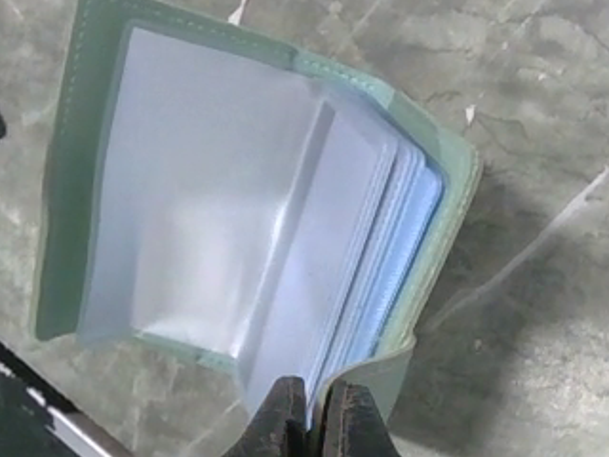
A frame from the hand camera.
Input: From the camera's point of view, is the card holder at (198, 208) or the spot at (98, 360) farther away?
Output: the spot at (98, 360)
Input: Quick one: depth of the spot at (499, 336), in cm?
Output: 21.7 cm
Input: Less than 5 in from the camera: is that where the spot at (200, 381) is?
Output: no
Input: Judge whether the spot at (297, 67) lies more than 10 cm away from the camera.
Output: yes
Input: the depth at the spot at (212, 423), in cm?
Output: 28.1 cm
